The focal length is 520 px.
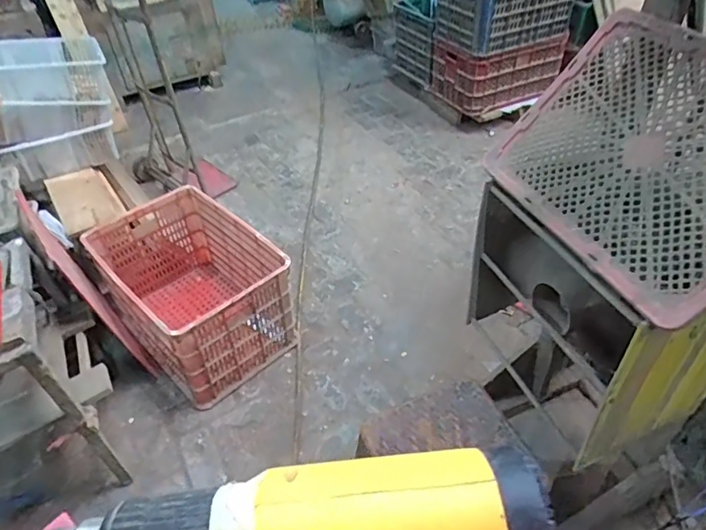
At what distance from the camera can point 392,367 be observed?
1.755 m

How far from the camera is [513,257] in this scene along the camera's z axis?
41.68 inches

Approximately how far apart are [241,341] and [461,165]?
1.666 m

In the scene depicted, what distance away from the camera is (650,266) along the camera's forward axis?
2.404 feet

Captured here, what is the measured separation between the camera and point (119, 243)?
186.5cm

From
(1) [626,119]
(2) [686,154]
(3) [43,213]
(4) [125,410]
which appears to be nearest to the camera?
(2) [686,154]

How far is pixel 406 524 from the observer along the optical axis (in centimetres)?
23.4

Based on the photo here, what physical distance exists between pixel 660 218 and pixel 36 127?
2.034m

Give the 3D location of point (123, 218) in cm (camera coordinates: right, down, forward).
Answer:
(-83.3, -16.8, 187.2)

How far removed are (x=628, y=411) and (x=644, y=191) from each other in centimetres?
39.0

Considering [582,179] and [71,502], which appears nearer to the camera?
[582,179]

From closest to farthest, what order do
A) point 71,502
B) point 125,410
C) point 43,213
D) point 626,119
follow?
point 626,119, point 71,502, point 125,410, point 43,213

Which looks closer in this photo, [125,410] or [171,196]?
[125,410]

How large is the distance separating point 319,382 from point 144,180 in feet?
5.390

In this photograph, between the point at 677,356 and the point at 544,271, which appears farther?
the point at 544,271

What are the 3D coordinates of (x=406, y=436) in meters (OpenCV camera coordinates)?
(0.109, 0.350, 1.052)

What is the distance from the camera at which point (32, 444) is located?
1.556 meters

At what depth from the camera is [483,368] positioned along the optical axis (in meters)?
1.742

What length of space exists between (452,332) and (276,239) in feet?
3.073

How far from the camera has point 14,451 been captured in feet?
5.127

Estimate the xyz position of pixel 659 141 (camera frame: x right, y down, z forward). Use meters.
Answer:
(0.475, -0.191, 0.797)

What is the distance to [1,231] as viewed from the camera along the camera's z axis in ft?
4.864

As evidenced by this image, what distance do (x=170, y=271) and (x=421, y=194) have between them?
1240 millimetres
